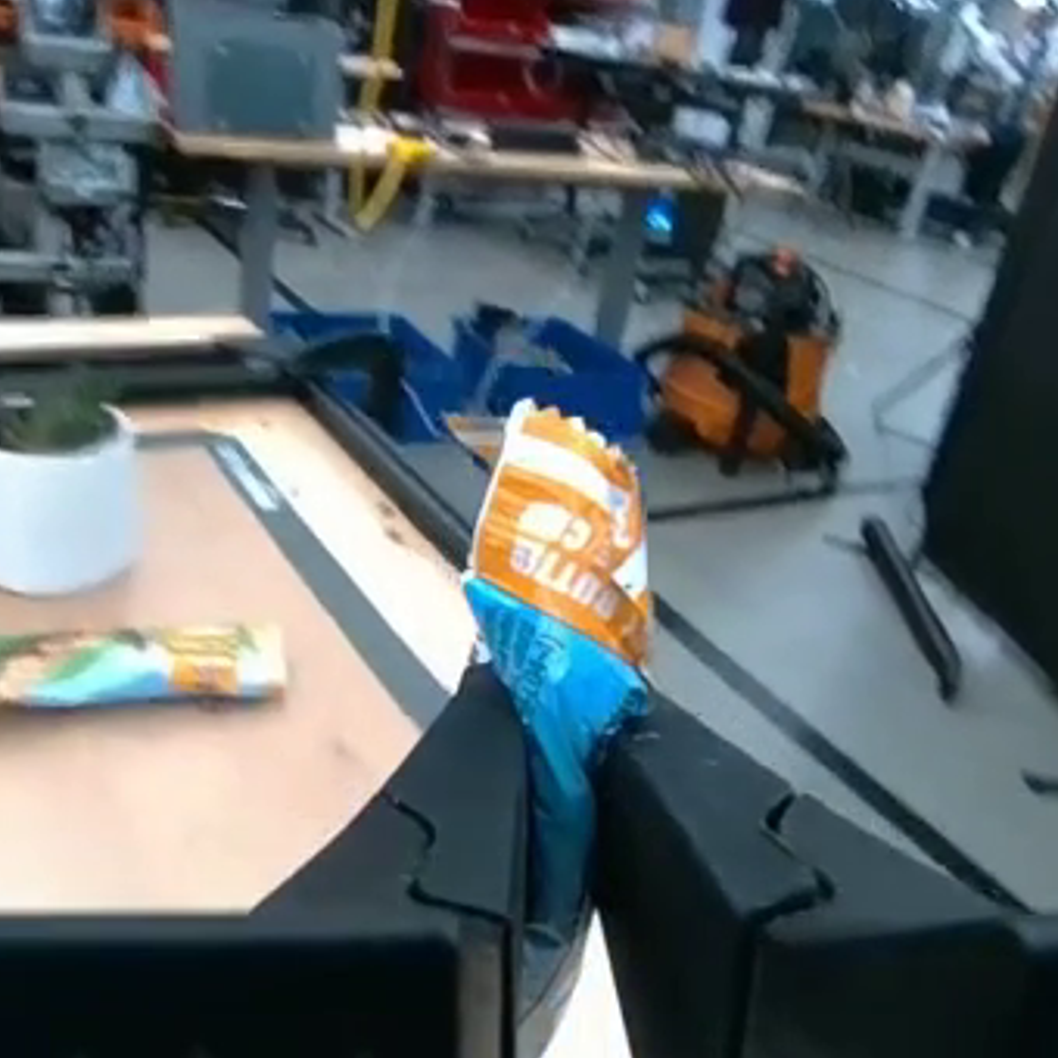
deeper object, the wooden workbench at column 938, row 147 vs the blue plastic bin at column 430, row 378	wooden workbench
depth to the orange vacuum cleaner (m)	2.762
